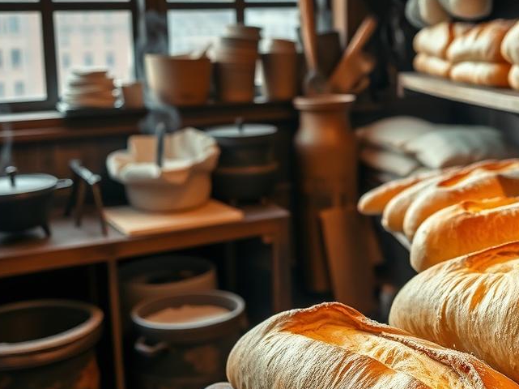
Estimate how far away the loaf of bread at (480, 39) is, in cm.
218.0
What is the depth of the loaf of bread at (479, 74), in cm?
215.2
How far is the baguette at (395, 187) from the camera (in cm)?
206.6
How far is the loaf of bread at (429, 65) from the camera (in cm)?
264.3
